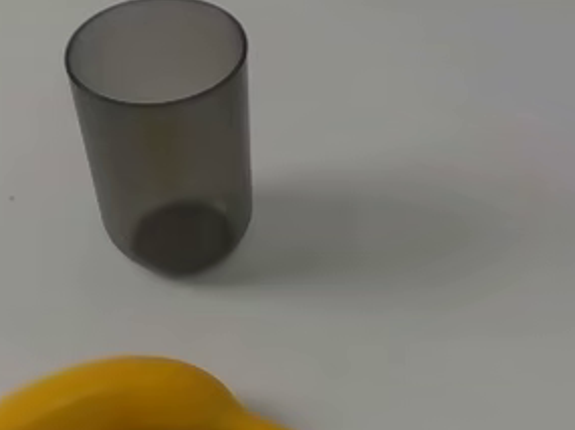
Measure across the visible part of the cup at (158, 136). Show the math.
Physical size ~ 6.1 cm
Edge pixels: (83, 138), (247, 134)
Size in the image = sqrt((247 - 83)**2 + (138 - 134)**2) = 164 px
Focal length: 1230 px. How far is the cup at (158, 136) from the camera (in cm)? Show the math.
Depth = focal length * physical size / size in the image = 1230 * 6.1 / 164 = 45.8 cm
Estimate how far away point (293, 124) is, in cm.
55.9
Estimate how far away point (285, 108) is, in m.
0.57
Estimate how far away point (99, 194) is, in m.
0.48
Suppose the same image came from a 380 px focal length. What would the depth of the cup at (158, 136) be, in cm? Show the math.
Depth = focal length * physical size / size in the image = 380 * 6.1 / 164 = 14.1 cm
